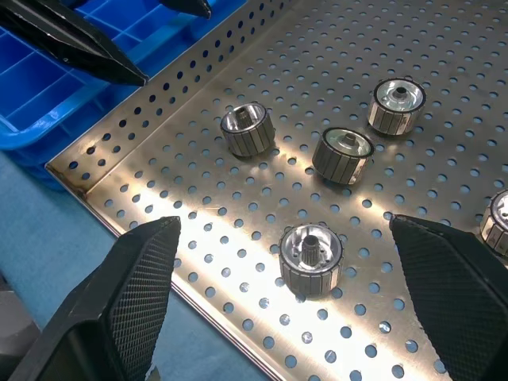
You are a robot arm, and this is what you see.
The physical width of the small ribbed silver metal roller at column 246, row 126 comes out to 35 mm.
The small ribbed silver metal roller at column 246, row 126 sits 233 mm from the camera.
